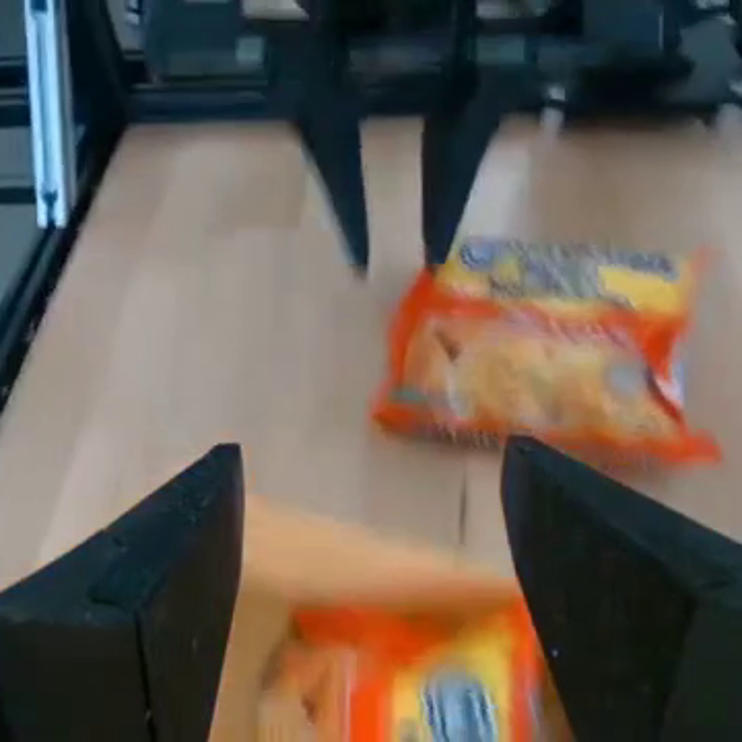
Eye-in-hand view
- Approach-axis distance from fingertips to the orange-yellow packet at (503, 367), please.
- 7.4 inches
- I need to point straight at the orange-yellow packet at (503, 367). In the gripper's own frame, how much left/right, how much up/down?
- 3.1 inches to the right and 2.0 inches down
